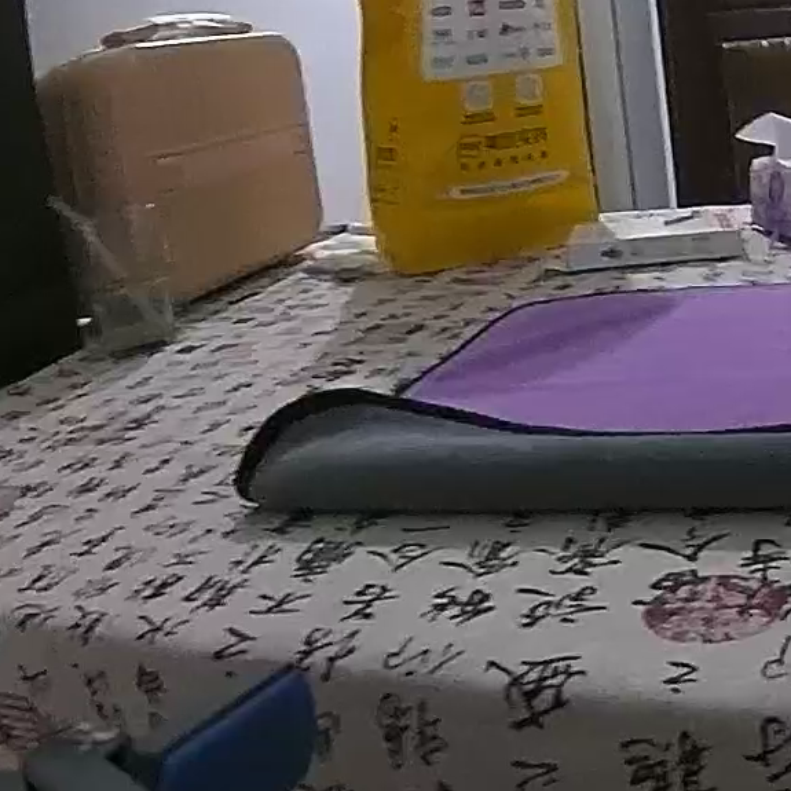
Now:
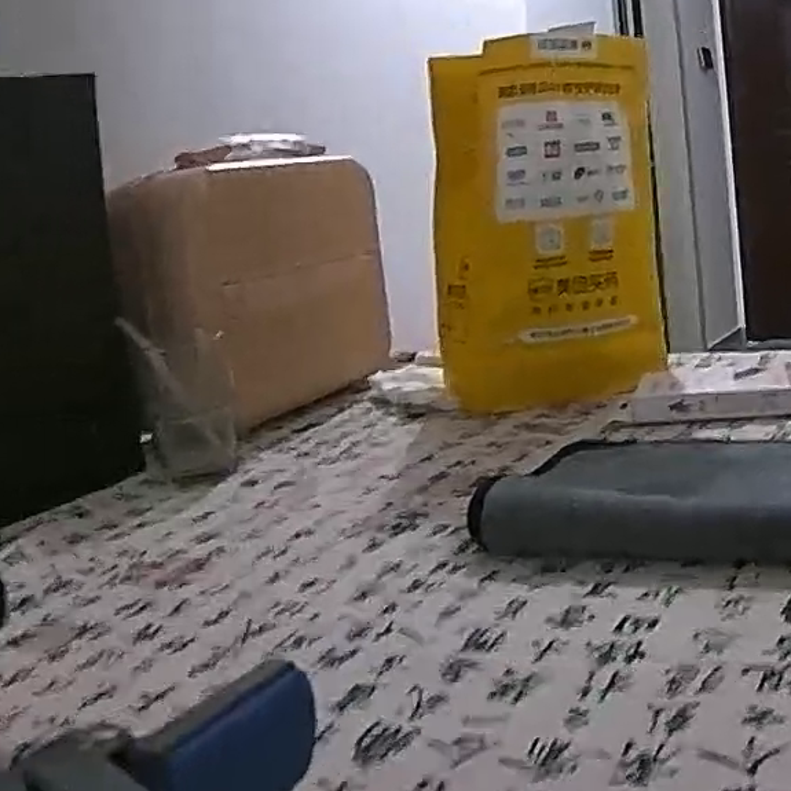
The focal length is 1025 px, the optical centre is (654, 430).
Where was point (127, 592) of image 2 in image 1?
[68, 453]
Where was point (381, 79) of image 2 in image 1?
out of view
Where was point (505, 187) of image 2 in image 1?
[431, 47]
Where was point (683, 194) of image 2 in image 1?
[611, 78]
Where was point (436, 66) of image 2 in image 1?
out of view
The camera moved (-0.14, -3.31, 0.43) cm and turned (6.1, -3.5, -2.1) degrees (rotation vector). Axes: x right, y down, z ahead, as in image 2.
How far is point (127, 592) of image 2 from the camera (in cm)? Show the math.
Match in image 1: (68, 453)
Lens distortion: too large to triangulate
Depth ~ 49.8 cm
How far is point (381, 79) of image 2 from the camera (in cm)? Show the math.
Match in image 1: out of view, so can't triangulate
Depth ~ 318.7 cm
